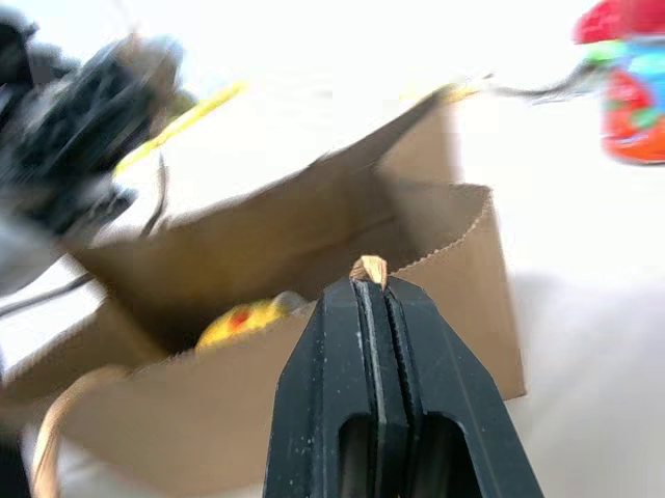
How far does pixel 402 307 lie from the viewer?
7.3 cm

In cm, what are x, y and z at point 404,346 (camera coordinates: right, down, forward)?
(1.2, 1.6, 6.6)

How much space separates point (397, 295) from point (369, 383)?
23 millimetres

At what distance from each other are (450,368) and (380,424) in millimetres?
14

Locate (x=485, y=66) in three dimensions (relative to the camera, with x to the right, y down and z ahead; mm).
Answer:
(184, -212, 472)

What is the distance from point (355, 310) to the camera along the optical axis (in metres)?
0.073

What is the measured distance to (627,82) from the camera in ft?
0.937

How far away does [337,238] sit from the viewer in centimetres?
25.3

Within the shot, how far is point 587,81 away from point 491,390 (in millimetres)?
441

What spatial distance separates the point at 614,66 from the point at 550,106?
9.2cm

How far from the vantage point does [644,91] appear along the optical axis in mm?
279

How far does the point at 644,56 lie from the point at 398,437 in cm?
33.2

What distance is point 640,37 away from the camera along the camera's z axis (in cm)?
27.1

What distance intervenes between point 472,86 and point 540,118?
0.121 meters

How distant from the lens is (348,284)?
84 mm

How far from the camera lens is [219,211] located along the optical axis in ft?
0.779

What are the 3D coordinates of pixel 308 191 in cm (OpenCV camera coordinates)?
(-1.1, -3.3, 23.5)

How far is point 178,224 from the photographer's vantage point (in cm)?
23.5
